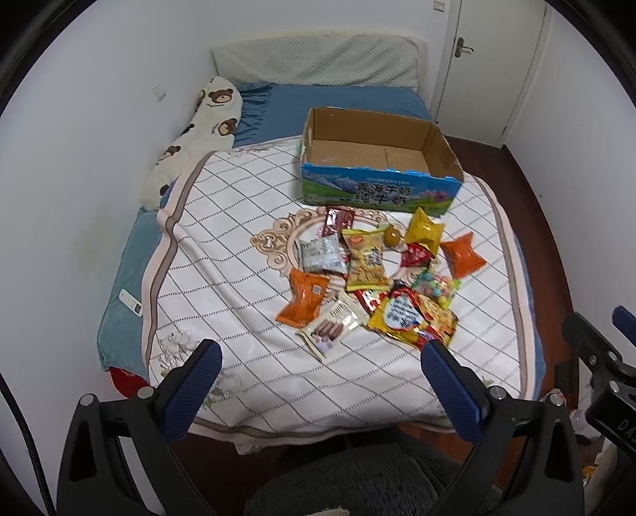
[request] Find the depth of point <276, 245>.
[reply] 45.6 centimetres
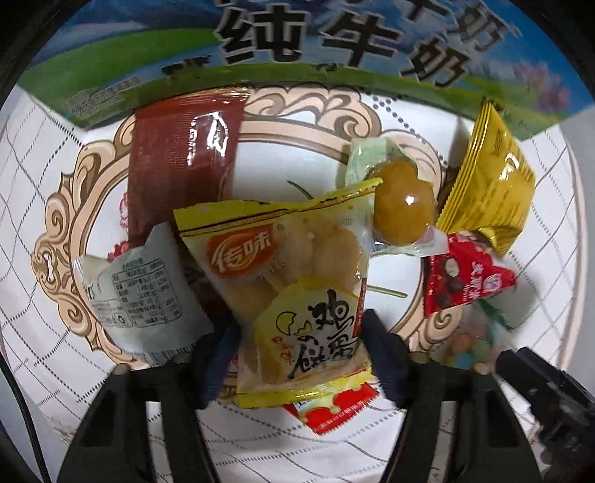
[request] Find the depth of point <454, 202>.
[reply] 10.2 centimetres
